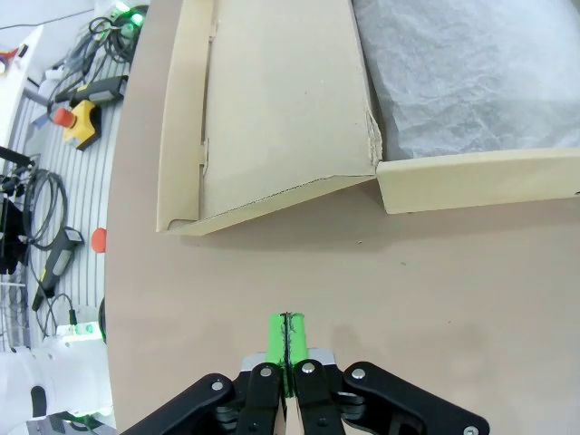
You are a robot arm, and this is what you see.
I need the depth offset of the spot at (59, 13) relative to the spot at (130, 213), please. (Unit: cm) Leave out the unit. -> 76.8
